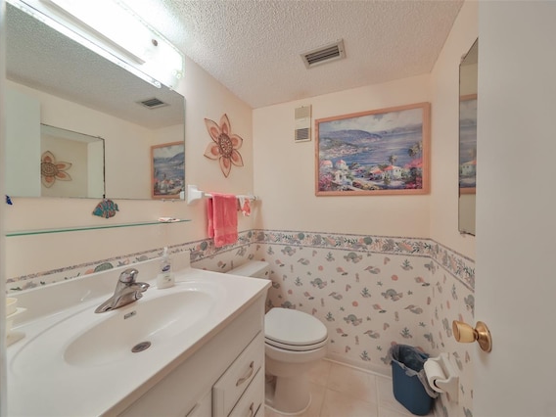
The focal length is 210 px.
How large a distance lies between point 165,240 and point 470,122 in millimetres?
1486

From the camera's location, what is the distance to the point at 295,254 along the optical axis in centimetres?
166

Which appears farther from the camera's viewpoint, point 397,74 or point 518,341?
point 397,74

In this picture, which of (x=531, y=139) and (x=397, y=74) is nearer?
(x=531, y=139)

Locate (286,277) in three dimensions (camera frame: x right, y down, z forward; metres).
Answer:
(0.08, 0.56, 1.69)

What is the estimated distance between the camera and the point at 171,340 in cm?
58

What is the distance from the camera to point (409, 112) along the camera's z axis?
1307 millimetres

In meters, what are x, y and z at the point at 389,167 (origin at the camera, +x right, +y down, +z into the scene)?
(0.75, -0.27, 1.36)

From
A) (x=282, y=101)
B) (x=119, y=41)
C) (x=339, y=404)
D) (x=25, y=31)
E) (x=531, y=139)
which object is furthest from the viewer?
(x=282, y=101)

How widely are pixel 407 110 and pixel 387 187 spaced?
0.51 m

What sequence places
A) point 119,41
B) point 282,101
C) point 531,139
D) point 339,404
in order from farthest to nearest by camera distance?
point 282,101 → point 339,404 → point 119,41 → point 531,139

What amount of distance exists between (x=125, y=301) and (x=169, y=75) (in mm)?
1069

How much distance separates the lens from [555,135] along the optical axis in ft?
0.89

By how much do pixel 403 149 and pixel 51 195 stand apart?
172cm

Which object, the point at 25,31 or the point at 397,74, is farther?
the point at 397,74

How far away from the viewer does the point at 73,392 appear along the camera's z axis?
17.0 inches

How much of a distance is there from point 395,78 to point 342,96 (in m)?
0.35

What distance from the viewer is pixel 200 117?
4.24ft

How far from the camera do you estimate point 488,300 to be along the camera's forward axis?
42 centimetres

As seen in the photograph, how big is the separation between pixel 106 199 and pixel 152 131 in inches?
15.4

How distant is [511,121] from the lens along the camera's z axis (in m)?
0.35

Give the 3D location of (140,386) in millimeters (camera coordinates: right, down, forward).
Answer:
(-274, 357, 435)

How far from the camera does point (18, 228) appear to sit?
68 centimetres
